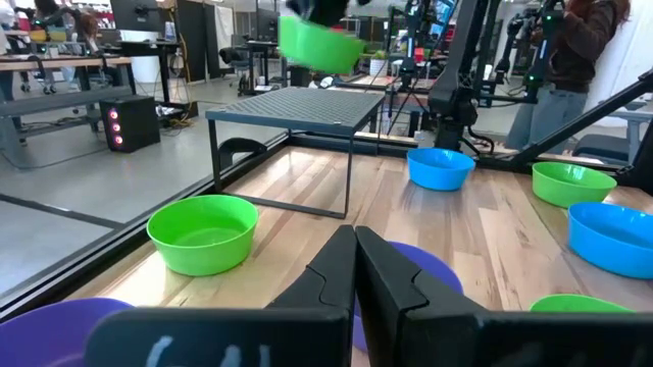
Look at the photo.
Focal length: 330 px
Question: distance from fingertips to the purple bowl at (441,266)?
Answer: 226 millimetres.

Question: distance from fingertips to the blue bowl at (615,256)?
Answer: 414 millimetres.

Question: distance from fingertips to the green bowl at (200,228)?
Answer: 356 millimetres.

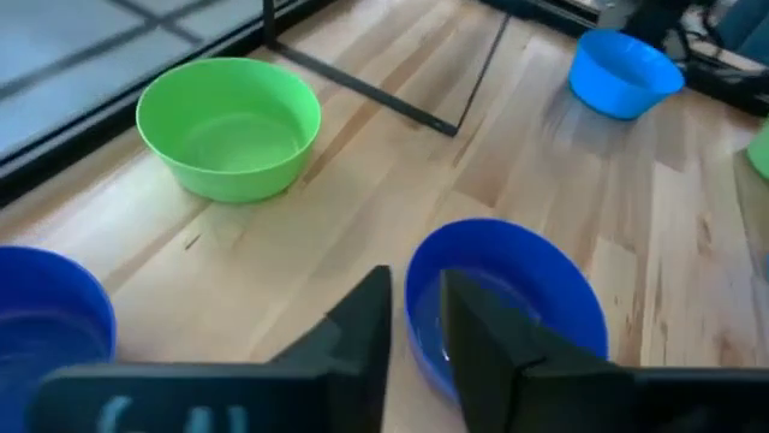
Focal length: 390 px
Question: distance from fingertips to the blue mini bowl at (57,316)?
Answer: 211 millimetres.

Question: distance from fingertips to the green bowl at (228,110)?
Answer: 271 millimetres.

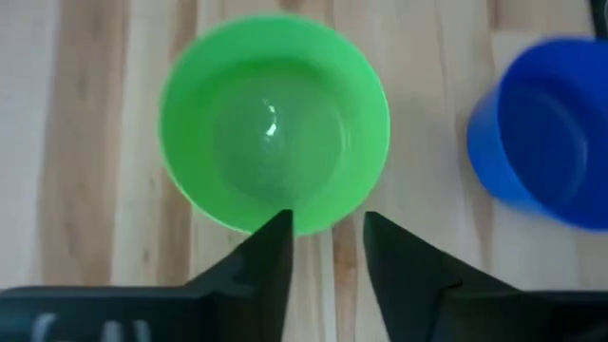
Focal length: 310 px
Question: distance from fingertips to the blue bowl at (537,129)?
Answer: 197 millimetres.

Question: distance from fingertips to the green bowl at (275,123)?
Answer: 103 millimetres.

